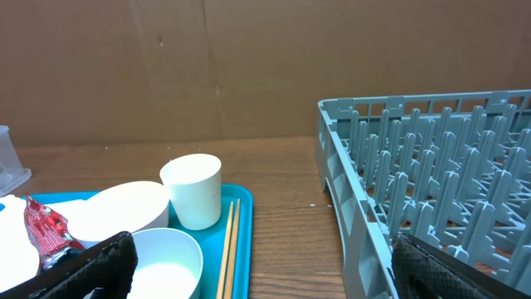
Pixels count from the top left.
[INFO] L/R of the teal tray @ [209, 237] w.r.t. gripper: Left
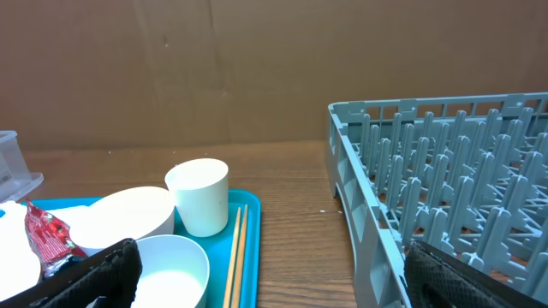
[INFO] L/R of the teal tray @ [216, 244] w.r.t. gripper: Left
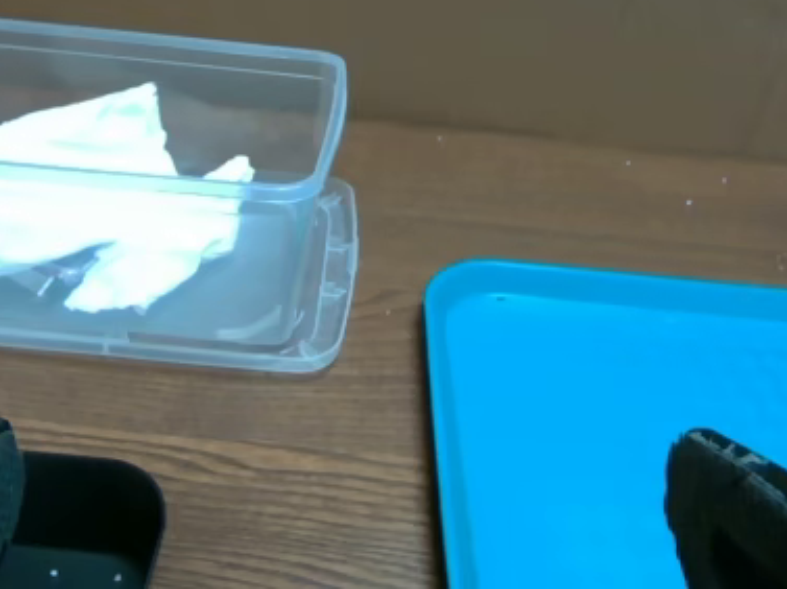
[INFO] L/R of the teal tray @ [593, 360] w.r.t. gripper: Right
